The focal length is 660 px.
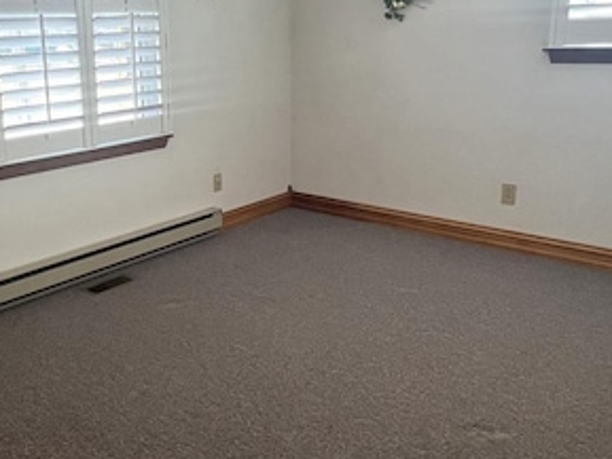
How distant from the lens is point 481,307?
309 cm

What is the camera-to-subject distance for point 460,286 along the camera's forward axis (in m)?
3.32

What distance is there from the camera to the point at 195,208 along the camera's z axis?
3.87 m

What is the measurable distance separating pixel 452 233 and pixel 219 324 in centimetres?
175

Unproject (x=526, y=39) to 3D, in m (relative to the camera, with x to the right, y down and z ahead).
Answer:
(1.08, -0.98, 3.58)

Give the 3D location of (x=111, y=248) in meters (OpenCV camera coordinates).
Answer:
(-1.01, 0.10, 3.28)

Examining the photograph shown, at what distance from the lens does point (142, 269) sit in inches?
133

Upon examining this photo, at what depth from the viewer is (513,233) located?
387cm

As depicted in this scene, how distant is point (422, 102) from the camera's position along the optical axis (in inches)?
156

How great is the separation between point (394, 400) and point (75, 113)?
1861 millimetres

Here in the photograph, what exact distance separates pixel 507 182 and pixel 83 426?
8.73ft

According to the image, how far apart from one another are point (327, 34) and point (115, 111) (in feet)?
5.35

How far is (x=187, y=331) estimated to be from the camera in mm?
2732

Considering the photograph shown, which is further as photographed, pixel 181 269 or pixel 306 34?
pixel 306 34

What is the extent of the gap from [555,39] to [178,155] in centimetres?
200

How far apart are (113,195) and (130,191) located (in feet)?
0.39

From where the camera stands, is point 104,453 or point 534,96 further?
point 534,96

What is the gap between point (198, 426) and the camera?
2.10 m

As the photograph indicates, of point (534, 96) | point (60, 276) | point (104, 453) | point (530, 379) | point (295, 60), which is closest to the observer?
point (104, 453)

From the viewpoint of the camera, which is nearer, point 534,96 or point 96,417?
point 96,417

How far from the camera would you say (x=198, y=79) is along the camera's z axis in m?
3.67

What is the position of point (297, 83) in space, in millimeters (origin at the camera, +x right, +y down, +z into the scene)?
(-77, -979, 4396)

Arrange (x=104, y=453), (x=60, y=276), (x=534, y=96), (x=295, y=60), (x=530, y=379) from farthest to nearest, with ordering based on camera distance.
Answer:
(x=295, y=60)
(x=534, y=96)
(x=60, y=276)
(x=530, y=379)
(x=104, y=453)
